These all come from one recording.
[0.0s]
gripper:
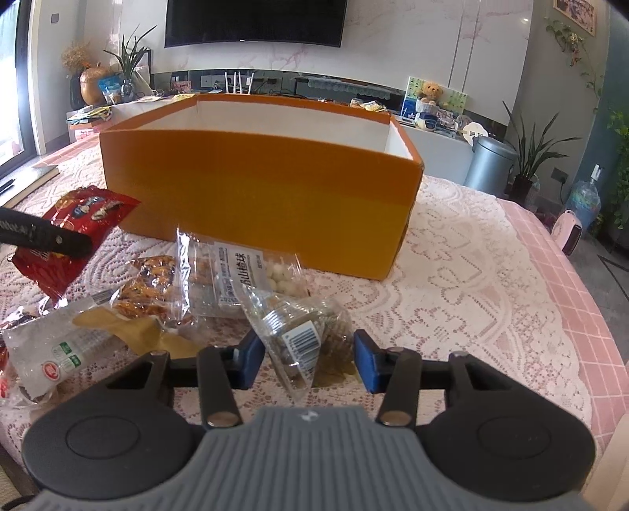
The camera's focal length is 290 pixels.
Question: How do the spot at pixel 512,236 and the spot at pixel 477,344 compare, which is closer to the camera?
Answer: Pretty sure it's the spot at pixel 477,344.

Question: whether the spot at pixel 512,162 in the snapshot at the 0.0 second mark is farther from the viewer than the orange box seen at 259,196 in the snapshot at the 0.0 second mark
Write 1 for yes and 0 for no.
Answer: 1

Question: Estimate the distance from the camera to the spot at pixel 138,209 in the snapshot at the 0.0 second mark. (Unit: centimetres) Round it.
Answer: Around 26 centimetres.

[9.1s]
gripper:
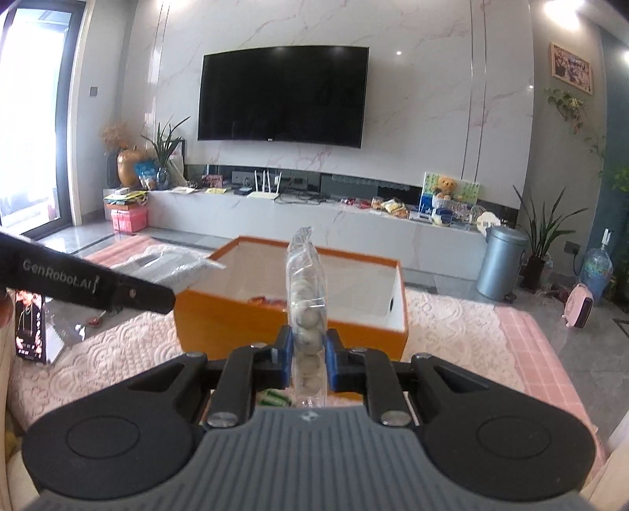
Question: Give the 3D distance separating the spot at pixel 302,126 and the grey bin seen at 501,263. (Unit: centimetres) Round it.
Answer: I get 150 centimetres.

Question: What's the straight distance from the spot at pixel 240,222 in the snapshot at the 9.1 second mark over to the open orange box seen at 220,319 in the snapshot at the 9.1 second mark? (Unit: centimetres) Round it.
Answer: Around 170 centimetres.

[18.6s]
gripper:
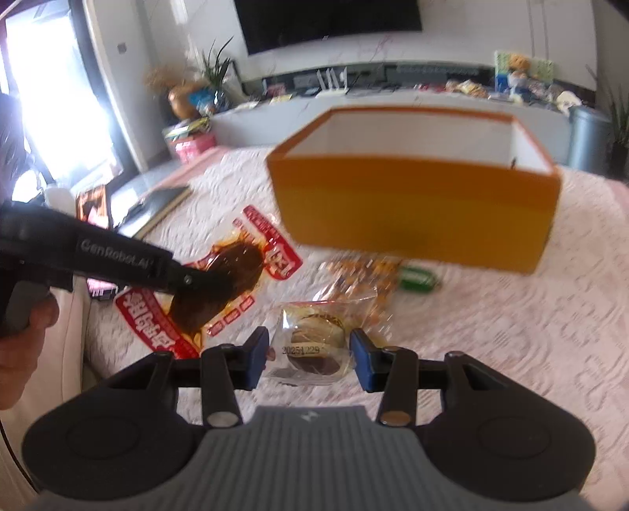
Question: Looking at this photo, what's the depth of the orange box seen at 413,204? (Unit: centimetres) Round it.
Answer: Approximately 26 centimetres.

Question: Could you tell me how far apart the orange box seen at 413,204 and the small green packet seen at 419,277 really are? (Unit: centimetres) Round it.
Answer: Just about 7 centimetres.

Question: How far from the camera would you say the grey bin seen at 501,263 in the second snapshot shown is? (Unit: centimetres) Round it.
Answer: Around 143 centimetres.

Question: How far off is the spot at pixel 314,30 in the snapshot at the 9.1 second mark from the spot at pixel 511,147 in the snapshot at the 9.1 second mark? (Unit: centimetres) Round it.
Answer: Estimated: 157 centimetres.

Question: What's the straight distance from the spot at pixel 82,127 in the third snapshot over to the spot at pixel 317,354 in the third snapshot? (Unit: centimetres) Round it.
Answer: Approximately 302 centimetres.

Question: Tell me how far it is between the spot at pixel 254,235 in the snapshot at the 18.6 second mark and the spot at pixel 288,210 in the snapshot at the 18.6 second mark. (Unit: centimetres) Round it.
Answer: That's roughly 13 centimetres.

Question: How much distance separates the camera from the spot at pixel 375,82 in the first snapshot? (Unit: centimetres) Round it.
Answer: I'd estimate 156 centimetres.

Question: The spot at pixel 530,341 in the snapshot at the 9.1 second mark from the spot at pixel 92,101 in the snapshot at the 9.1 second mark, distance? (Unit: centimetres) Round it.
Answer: Around 330 centimetres, point to point.

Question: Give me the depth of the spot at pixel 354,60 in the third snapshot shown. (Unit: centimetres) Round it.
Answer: I'd say 158 centimetres.

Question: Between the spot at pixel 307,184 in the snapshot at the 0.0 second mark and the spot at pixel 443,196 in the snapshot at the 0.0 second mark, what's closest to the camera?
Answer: That's the spot at pixel 307,184 in the snapshot at the 0.0 second mark.

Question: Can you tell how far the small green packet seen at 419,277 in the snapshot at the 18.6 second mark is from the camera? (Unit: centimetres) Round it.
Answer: Somewhere near 26 centimetres.

